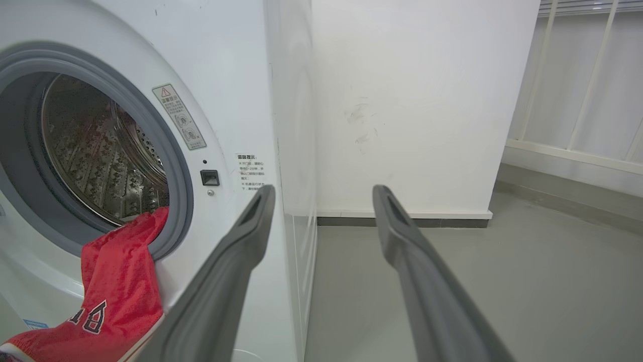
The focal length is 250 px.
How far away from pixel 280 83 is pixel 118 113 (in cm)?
66.9

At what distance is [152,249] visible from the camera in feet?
1.271

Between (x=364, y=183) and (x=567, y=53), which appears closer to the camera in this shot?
(x=364, y=183)

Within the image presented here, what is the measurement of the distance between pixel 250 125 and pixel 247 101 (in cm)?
2.6

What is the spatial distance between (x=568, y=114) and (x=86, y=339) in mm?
1799

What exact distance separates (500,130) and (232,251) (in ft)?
3.359

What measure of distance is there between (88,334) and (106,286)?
69 millimetres

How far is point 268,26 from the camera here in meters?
0.241

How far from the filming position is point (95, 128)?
2.063ft

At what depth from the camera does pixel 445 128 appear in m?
0.863

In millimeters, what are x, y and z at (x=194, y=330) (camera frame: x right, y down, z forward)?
(-29, 34, 55)

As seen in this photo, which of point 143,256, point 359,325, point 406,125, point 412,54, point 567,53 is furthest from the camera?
point 567,53

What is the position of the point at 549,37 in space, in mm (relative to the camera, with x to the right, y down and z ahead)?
(1067, -649, 1109)

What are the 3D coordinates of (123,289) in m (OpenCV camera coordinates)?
(-0.313, 0.179, 0.381)

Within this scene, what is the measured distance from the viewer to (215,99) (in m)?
0.268

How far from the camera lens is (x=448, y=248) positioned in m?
0.907

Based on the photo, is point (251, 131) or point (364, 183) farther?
point (364, 183)

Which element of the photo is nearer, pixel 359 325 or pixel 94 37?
pixel 94 37

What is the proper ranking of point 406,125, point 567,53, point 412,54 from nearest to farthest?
point 412,54, point 406,125, point 567,53

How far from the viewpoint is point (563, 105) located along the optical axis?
1.139 m

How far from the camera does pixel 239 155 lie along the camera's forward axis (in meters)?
0.292

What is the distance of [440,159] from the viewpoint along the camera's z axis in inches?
35.66

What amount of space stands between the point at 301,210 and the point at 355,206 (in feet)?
1.827
